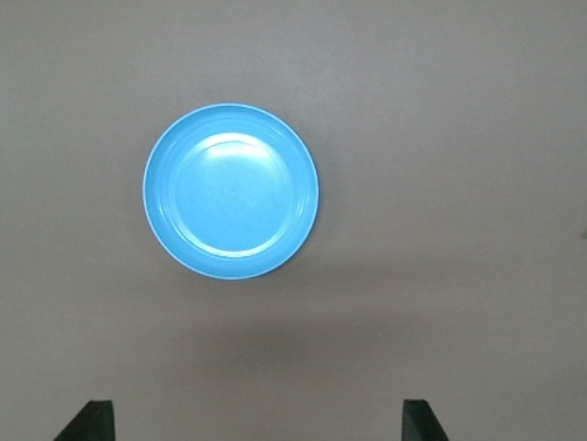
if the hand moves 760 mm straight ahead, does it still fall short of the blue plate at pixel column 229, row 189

No

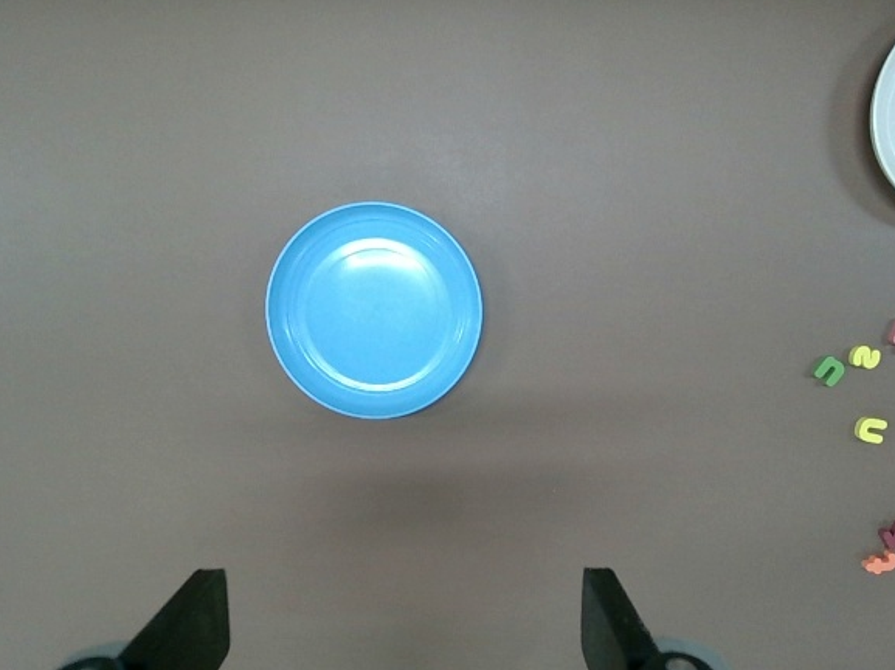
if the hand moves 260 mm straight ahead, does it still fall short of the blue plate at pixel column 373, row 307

Yes

